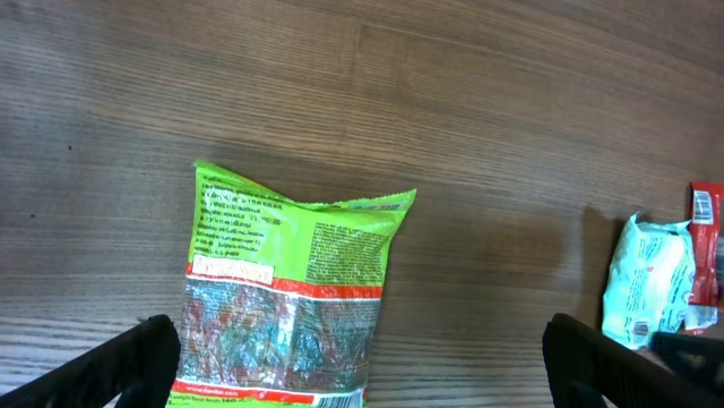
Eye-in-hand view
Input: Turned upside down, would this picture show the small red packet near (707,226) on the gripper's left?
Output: yes
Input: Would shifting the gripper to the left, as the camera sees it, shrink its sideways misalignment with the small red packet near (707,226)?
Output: no
